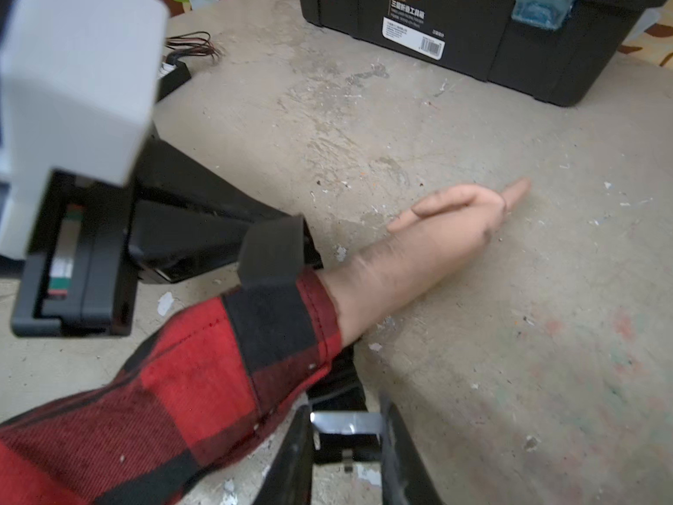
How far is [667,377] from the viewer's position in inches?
7.00

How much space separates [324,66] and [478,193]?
0.311 metres

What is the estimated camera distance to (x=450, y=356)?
192 millimetres

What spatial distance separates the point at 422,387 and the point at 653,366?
14.8 cm

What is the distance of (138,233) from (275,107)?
277 millimetres

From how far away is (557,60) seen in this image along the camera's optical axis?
287mm

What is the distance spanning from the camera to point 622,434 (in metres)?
0.164

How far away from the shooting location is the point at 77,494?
0.098 m

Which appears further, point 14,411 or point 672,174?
point 672,174

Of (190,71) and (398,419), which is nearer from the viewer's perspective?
(398,419)

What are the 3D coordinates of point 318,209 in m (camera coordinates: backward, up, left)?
(-0.262, 0.036, 0.016)

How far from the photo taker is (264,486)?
6.4 cm

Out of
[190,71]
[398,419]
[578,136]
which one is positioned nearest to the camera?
[398,419]

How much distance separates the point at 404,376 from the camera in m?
0.187

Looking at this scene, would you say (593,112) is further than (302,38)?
No

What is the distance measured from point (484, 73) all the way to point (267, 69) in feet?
0.887

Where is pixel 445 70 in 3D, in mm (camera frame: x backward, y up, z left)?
(-365, 212, -137)

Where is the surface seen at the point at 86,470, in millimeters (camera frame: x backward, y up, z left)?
(-100, -69, 85)

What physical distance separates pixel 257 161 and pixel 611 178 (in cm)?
33.5

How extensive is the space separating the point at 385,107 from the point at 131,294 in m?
0.307

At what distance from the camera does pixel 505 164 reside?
0.278 meters

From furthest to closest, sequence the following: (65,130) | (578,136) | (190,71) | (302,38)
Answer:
(302,38) > (190,71) > (578,136) > (65,130)

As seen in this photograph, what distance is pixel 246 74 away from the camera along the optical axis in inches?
15.20
